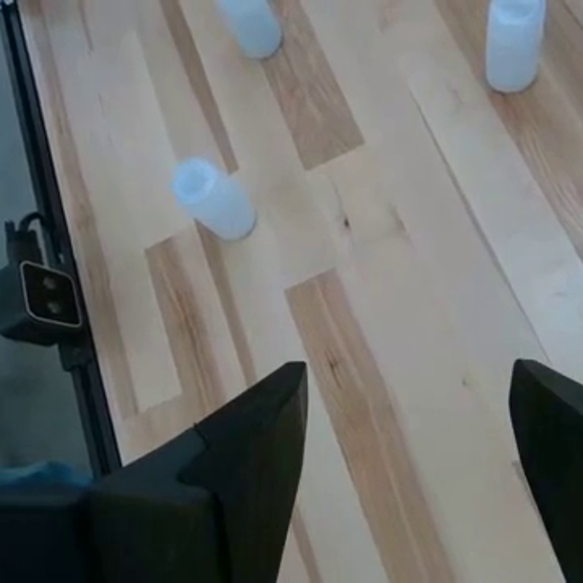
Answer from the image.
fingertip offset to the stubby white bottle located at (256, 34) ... 8.7cm to the left, 10.0cm up, 32.6cm forward
